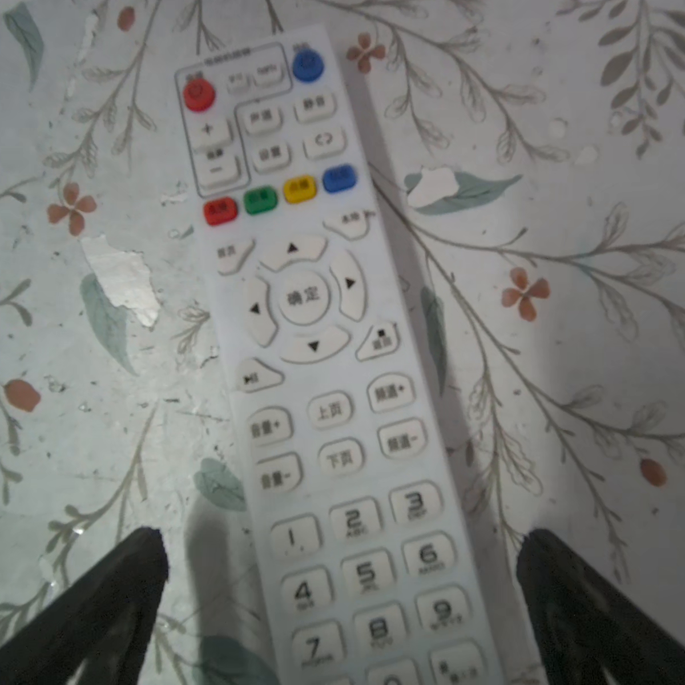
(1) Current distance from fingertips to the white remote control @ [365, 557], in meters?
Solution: 0.008
